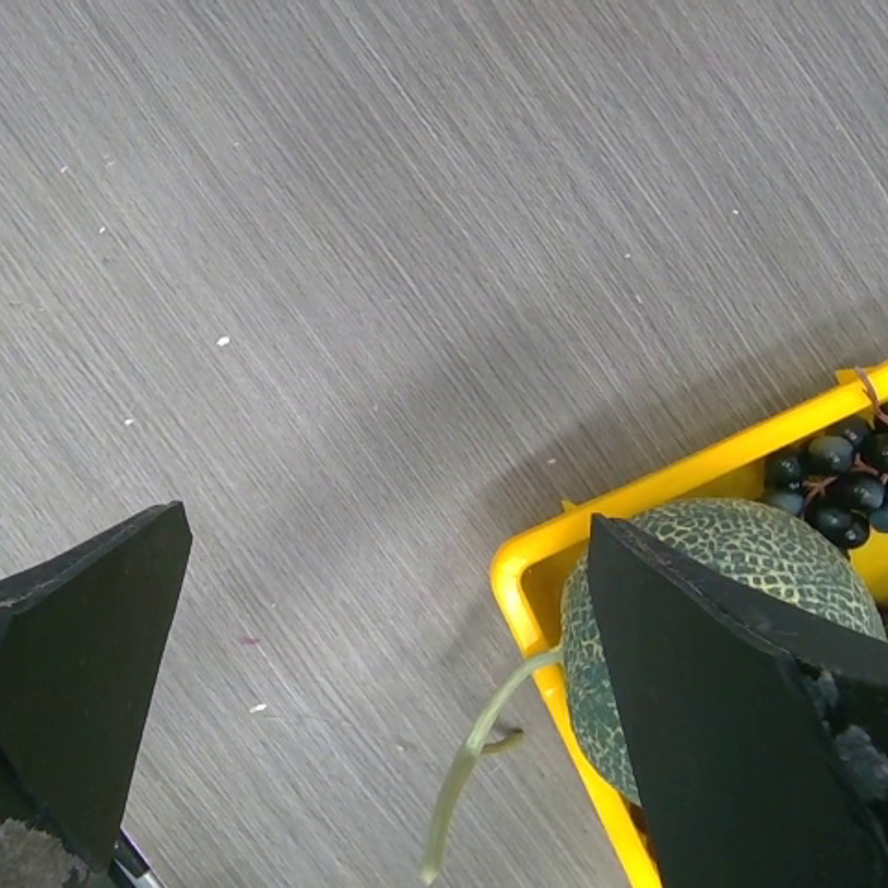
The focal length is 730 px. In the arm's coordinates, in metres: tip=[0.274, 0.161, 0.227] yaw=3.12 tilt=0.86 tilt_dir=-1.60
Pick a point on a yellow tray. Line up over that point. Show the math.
Yellow tray: pixel (565, 535)
Going straight down, the gripper lands at: (385, 472)
Offset right in the image: about 0.076 m
Offset up in the image: about -0.022 m
Image right, in the arm's axes = (cos(yaw), sin(yaw)) = (cos(3.12), sin(3.12)) = (-1.000, 0.022)
Image up, in the arm's axes = (-sin(yaw), cos(yaw)) = (-0.022, -1.000)
Move = offset right * image right + offset up * image up = 0.076 * (-1.000, 0.022) + (-0.022) * (-0.022, -1.000) = (-0.076, 0.024) m
New position = tip + move = (0.274, 0.161) + (-0.076, 0.024) = (0.198, 0.185) m
Length of the move = sqrt((-0.076)^2 + 0.024^2) = 0.080 m
Lined up to begin with (within 0.02 m)? 0.080 >= 0.02, so no
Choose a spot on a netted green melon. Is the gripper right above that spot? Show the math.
Netted green melon: pixel (761, 546)
Going straight down, the gripper lands at: (385, 472)
Offset right in the image: about 0.124 m
Offset up in the image: about -0.016 m
Image right, in the arm's axes = (cos(yaw), sin(yaw)) = (cos(3.12), sin(3.12)) = (-1.000, 0.022)
Image up, in the arm's axes = (-sin(yaw), cos(yaw)) = (-0.022, -1.000)
Move = offset right * image right + offset up * image up = 0.124 * (-1.000, 0.022) + (-0.016) * (-0.022, -1.000) = (-0.124, 0.019) m
New position = tip + move = (0.274, 0.161) + (-0.124, 0.019) = (0.150, 0.180) m
Length of the move = sqrt((-0.124)^2 + 0.019^2) = 0.125 m
Lined up (within 0.02 m)? 0.125 >= 0.02, so no
